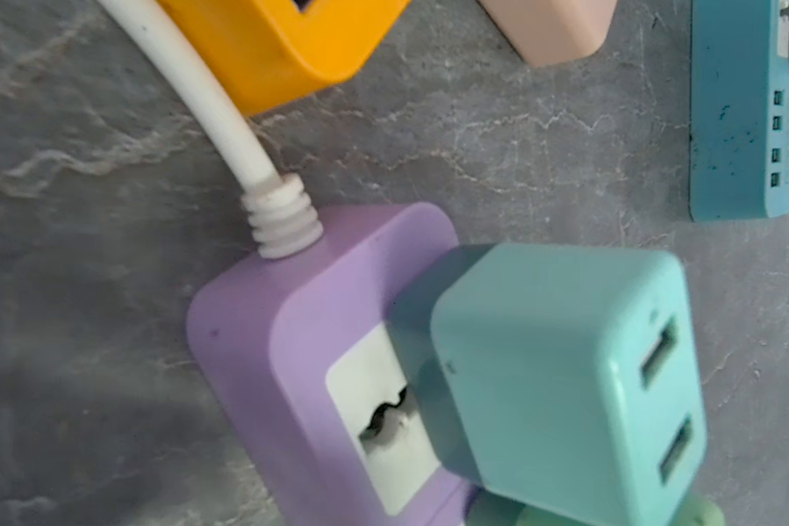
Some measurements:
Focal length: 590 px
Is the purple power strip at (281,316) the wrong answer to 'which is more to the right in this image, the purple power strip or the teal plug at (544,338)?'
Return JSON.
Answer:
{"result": "yes"}
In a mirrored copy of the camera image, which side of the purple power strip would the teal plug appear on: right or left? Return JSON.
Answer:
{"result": "left"}
